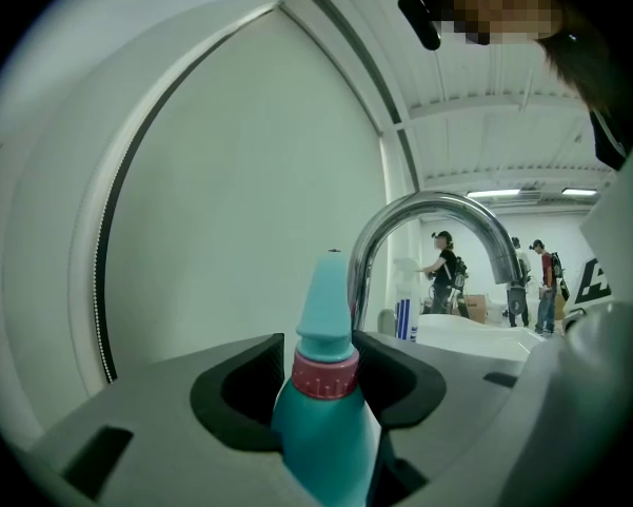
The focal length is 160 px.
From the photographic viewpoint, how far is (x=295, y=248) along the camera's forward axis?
0.454 metres

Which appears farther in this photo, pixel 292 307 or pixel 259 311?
pixel 292 307

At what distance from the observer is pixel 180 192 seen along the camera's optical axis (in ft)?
0.723

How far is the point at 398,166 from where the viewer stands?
4.743ft

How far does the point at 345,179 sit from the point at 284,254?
55.1 centimetres

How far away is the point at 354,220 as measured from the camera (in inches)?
31.70

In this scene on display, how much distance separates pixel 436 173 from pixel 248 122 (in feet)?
11.860

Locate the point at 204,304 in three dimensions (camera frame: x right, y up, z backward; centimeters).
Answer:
(-20.9, -9.5, -25.3)

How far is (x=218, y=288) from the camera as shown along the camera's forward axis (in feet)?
0.910

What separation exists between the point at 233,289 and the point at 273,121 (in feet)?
1.562

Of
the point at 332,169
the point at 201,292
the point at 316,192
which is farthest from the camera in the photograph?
the point at 332,169

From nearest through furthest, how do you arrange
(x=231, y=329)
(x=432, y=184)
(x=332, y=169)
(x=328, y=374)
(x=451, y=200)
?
(x=328, y=374) < (x=451, y=200) < (x=231, y=329) < (x=332, y=169) < (x=432, y=184)

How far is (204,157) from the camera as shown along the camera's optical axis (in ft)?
0.820

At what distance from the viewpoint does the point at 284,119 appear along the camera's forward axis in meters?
0.420

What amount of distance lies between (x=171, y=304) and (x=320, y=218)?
0.486 meters

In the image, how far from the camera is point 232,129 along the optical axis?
290 mm

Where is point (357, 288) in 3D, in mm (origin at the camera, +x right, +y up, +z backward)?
(37, -31, -138)

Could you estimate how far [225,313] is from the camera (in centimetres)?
28.5

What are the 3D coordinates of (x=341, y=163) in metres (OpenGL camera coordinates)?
(0.127, 0.443, -0.723)

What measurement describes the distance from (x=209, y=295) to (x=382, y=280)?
126.0 centimetres

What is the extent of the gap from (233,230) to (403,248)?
54.70 inches

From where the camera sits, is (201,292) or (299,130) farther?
(299,130)

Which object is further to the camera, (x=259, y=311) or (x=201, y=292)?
(x=259, y=311)
